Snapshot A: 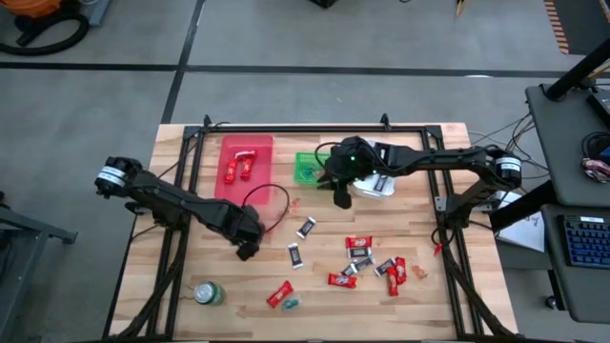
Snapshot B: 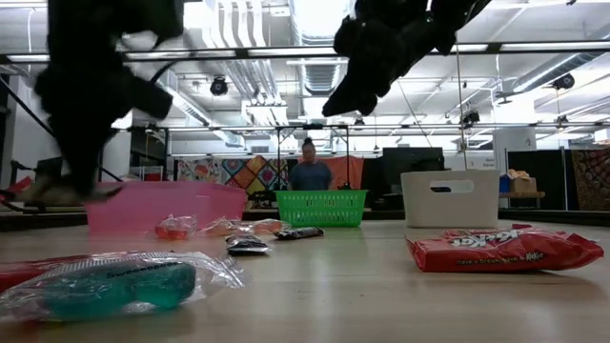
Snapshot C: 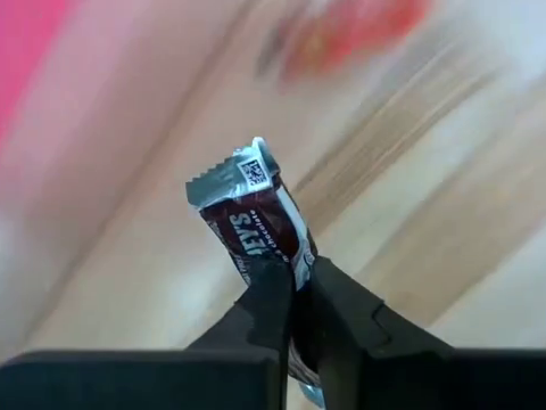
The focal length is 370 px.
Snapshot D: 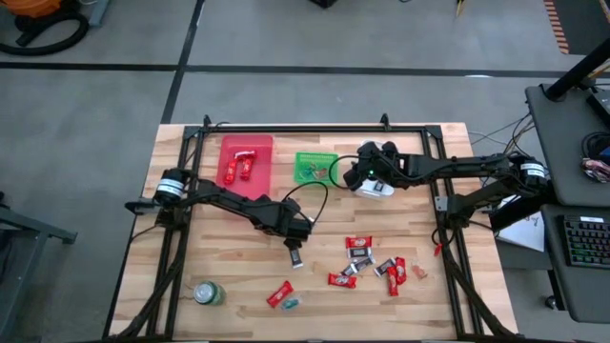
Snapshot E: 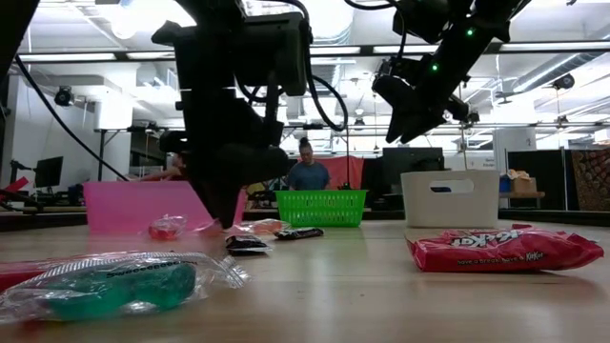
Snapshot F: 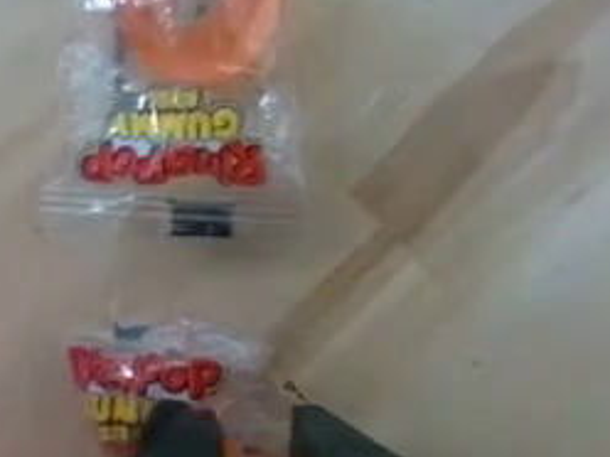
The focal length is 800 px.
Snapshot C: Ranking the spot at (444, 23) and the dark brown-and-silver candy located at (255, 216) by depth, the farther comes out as the spot at (444, 23).
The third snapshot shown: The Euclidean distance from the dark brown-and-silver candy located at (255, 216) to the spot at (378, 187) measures 7.2cm.
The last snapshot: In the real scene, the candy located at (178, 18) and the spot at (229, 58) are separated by 1.0cm, point to point.
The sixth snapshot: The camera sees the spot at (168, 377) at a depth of 11.3cm.
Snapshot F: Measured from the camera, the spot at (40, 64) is 12.3cm away.
